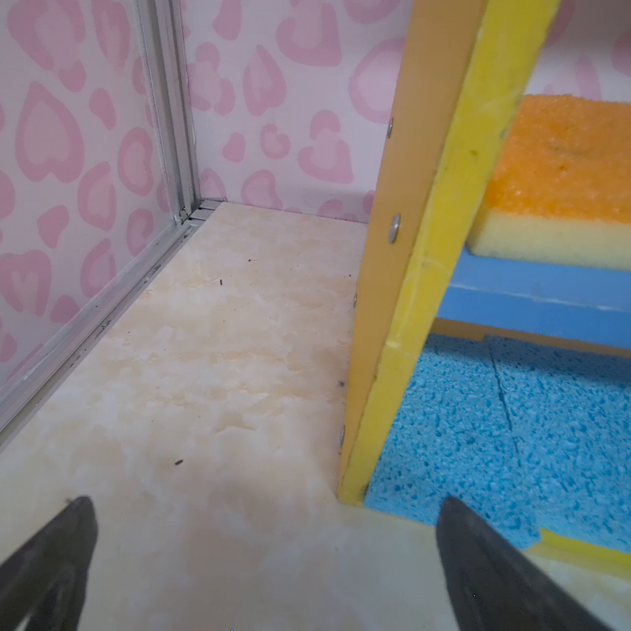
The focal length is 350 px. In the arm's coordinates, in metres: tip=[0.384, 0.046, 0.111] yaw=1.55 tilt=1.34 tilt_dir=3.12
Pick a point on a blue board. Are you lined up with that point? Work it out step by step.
Blue board: pixel (551, 307)
Spot straight below the gripper: (259, 621)
Offset right in the picture: about 0.080 m
Offset up in the picture: about 0.035 m
Picture right, in the arm's axes = (cos(yaw), sin(yaw)) = (cos(1.55), sin(1.55)) = (0.021, 1.000)
Picture up, in the arm's axes = (-sin(yaw), cos(yaw)) = (-1.000, 0.021)
Move = offset right * picture right + offset up * picture up = 0.080 * (0.021, 1.000) + 0.035 * (-1.000, 0.021) = (-0.033, 0.081) m
Target = tip + move = (0.384, 0.046) + (-0.033, 0.081) = (0.351, 0.127) m
Length of the move = sqrt((-0.033)^2 + 0.081^2) = 0.087 m
Lined up (within 0.02 m)? 0.087 >= 0.02, so no
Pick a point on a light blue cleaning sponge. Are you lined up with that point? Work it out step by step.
Light blue cleaning sponge: pixel (449, 452)
Spot straight below the gripper: (259, 621)
Offset right in the picture: about 0.102 m
Offset up in the picture: about 0.059 m
Picture right, in the arm's axes = (cos(yaw), sin(yaw)) = (cos(1.55), sin(1.55)) = (0.021, 1.000)
Picture up, in the arm's axes = (-sin(yaw), cos(yaw)) = (-1.000, 0.021)
Move = offset right * picture right + offset up * picture up = 0.102 * (0.021, 1.000) + 0.059 * (-1.000, 0.021) = (-0.057, 0.103) m
Target = tip + move = (0.384, 0.046) + (-0.057, 0.103) = (0.327, 0.149) m
Length of the move = sqrt((-0.057)^2 + 0.103^2) = 0.118 m
Lined up (within 0.02 m)? 0.118 >= 0.02, so no
